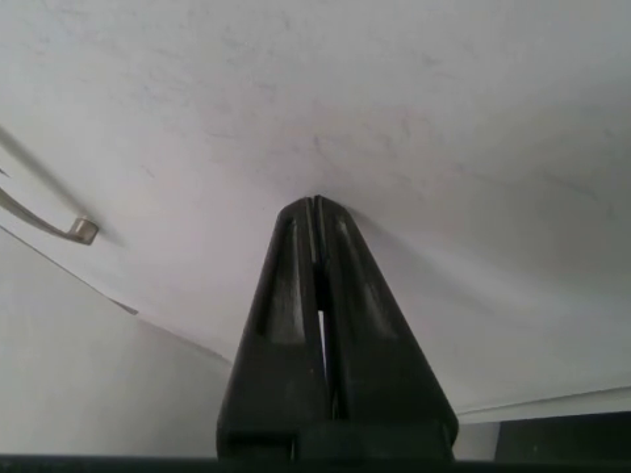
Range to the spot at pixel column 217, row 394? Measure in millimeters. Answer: 811
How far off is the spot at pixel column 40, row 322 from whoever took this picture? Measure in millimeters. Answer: 884
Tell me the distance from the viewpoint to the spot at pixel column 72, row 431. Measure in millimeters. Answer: 805
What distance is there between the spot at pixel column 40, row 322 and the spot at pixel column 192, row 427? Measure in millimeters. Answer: 415
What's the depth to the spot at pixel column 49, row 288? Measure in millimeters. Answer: 913
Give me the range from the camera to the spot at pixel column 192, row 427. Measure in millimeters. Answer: 796
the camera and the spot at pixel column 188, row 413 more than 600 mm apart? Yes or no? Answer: yes
